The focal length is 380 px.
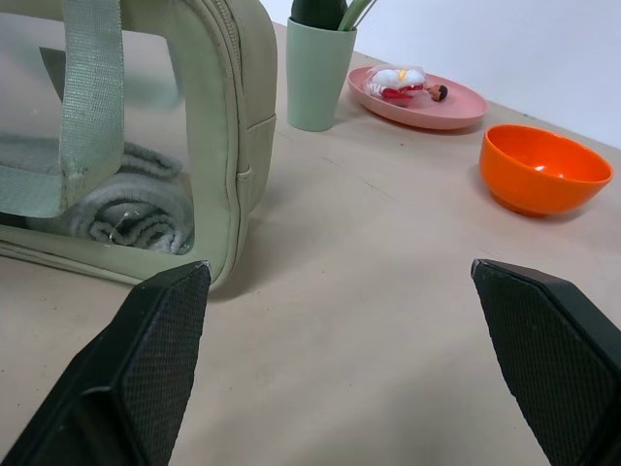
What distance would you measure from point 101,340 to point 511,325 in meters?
0.08

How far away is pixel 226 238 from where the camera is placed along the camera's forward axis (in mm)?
197

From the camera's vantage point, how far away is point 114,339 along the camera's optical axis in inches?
2.49

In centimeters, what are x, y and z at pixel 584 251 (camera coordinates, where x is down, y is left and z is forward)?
(1.6, -23.0, 31.2)

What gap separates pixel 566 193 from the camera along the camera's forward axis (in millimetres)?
321

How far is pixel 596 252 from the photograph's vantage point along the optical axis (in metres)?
0.31

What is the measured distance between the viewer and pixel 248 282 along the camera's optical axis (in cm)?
23.4

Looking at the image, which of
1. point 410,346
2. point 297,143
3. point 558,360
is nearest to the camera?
point 558,360

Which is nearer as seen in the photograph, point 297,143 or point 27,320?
point 27,320

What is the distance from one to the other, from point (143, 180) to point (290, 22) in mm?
240

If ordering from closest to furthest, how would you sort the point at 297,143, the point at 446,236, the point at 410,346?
the point at 410,346 → the point at 446,236 → the point at 297,143

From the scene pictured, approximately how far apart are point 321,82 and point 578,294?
14.54 inches

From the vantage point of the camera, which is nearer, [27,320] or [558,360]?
[558,360]

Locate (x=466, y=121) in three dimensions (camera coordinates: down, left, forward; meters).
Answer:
(-0.139, -0.201, 0.477)

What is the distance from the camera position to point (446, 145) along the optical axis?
44.6cm

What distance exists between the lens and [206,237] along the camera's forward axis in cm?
19.9

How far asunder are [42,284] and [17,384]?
6.0cm

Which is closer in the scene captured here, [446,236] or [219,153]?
[219,153]

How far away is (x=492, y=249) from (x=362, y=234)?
10.5 centimetres

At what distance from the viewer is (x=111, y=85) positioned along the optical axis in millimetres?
155

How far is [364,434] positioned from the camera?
16.8 centimetres

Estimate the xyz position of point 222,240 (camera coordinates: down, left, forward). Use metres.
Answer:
(0.004, 0.043, 0.198)
